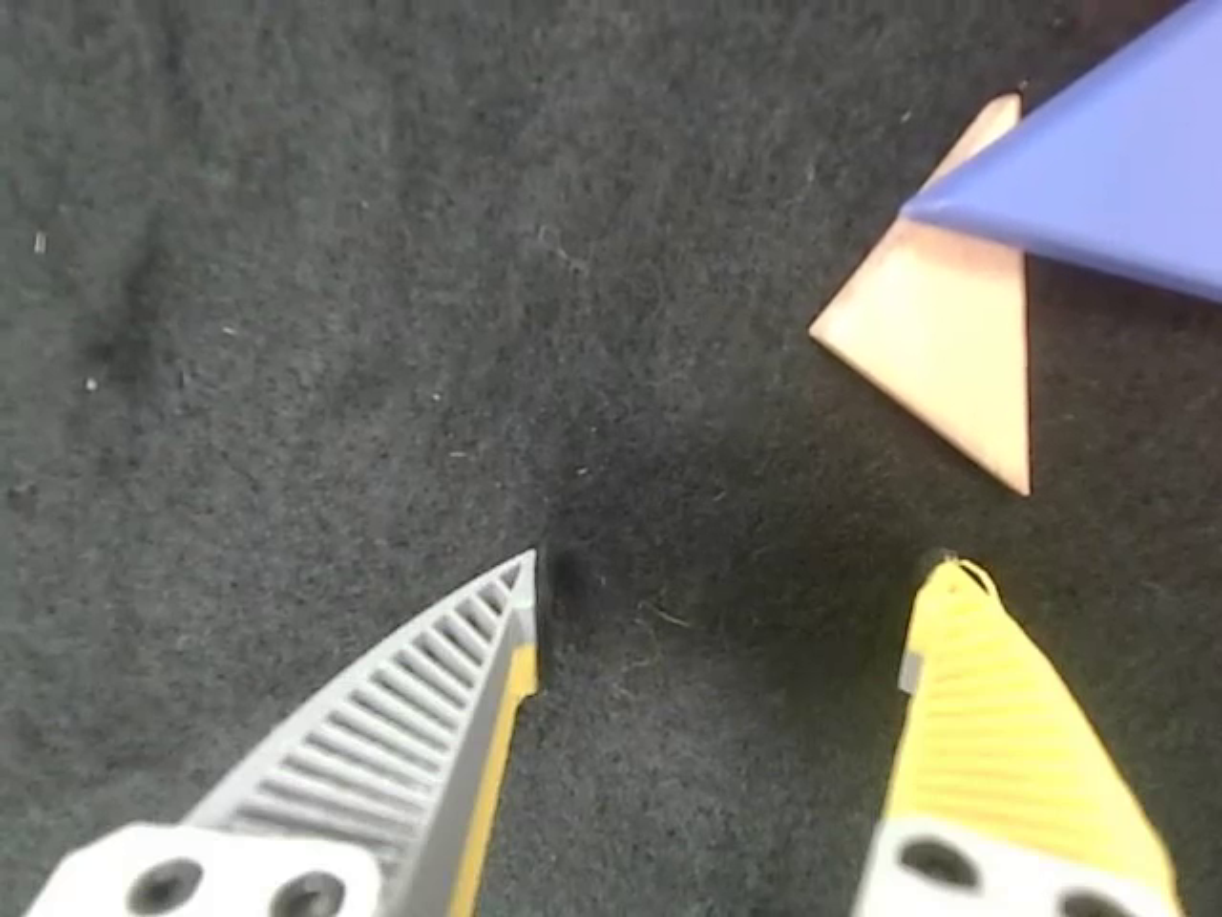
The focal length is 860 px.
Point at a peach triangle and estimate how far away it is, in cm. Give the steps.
Pixel: (944, 354)
Opposite edges: (915, 415), (1022, 274)
Size in the image = sqrt((1022 - 915)**2 + (415 - 274)**2) = 177 px
True size ~ 2.2 cm
Distance = focal length * true size / size in the image = 860 * 2.2 / 177 = 10.7 cm
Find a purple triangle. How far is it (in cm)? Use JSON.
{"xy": [1108, 163], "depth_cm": 10.0}
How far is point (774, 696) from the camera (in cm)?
13.5
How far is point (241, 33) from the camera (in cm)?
10.8
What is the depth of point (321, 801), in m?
0.078
